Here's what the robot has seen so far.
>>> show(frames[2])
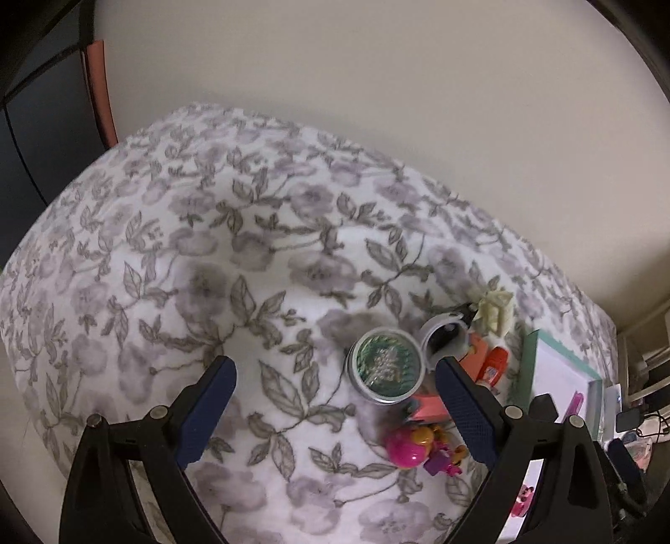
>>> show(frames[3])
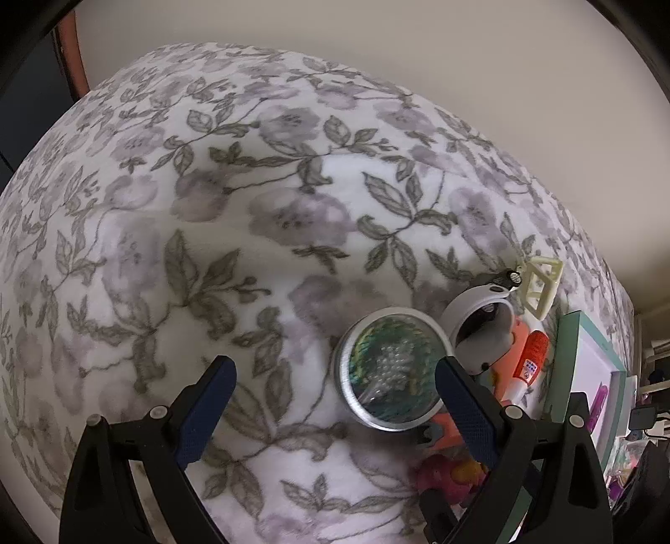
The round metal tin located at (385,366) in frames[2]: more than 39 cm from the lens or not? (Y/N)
N.
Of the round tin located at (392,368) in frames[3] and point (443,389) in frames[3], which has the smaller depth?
Looking at the round tin located at (392,368) in frames[3] and point (443,389) in frames[3], the camera sits closer to point (443,389) in frames[3].
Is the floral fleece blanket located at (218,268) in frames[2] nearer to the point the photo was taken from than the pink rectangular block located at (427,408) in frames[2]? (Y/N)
N.
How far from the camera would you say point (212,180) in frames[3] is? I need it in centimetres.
Looking through the camera, point (212,180) in frames[3] is about 18.1 cm away.
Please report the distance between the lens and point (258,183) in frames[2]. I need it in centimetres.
The camera is separated from point (258,183) in frames[2] by 33.9 cm.
